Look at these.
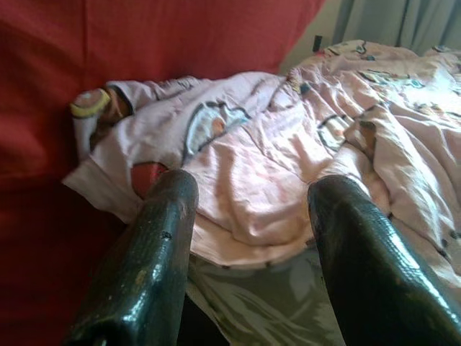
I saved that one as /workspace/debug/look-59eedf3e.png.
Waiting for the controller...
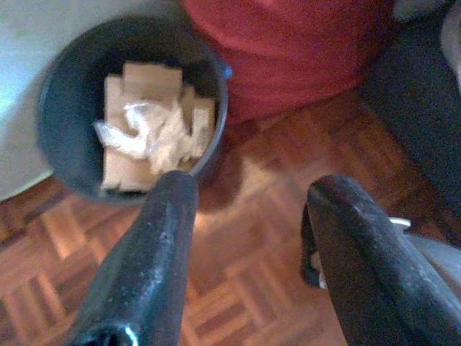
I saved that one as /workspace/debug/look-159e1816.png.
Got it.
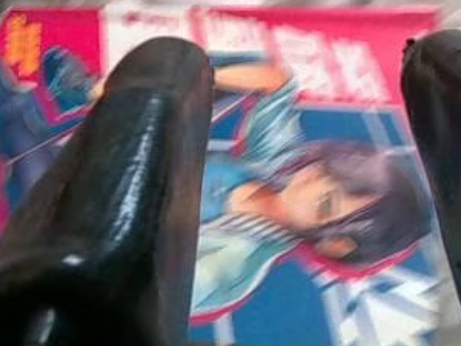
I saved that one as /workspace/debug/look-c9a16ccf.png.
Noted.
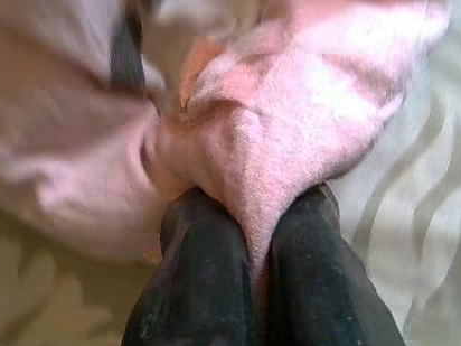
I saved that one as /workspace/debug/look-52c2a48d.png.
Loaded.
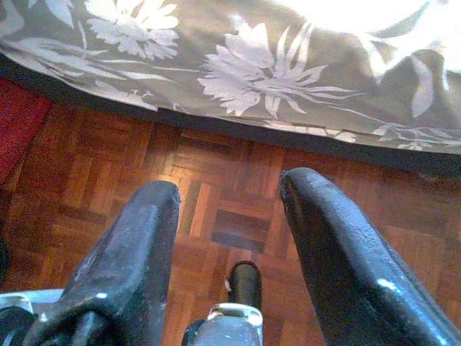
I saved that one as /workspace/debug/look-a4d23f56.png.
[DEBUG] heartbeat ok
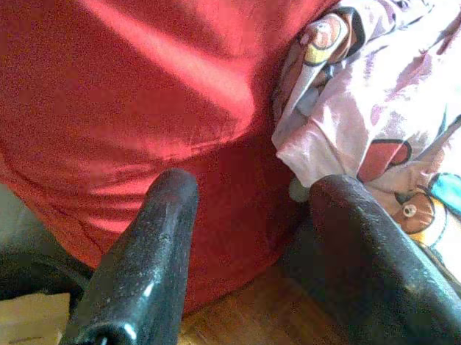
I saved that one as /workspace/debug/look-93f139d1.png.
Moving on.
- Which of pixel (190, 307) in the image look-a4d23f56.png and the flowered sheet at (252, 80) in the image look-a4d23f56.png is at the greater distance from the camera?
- pixel (190, 307) in the image look-a4d23f56.png
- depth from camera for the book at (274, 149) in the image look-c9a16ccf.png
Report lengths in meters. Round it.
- roughly 0.24 m
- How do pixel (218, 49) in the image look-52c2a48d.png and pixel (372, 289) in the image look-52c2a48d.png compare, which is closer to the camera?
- pixel (372, 289) in the image look-52c2a48d.png
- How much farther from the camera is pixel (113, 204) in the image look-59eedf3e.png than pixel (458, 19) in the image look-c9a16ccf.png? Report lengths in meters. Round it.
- 0.16 m
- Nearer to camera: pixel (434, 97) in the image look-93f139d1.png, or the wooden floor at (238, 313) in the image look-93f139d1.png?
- pixel (434, 97) in the image look-93f139d1.png
